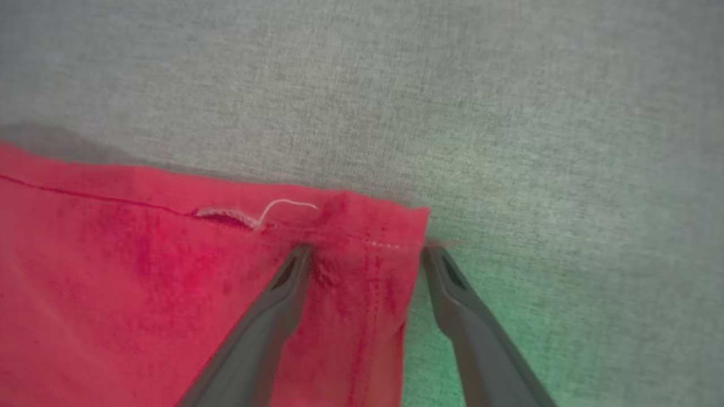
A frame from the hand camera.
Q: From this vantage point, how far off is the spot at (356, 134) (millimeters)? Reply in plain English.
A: Close to 112 millimetres.
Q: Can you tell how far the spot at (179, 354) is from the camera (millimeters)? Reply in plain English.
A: Maybe 101 millimetres.
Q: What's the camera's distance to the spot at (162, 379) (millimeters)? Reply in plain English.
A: About 102 millimetres from the camera.
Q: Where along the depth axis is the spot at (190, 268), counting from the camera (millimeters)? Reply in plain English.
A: The camera is 103 millimetres from the spot at (190, 268).
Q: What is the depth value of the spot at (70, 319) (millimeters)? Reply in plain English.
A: 103 millimetres from the camera.
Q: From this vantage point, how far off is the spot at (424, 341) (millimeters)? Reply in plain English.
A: About 100 millimetres from the camera.
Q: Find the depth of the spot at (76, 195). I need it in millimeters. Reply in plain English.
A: I'd say 109 millimetres.
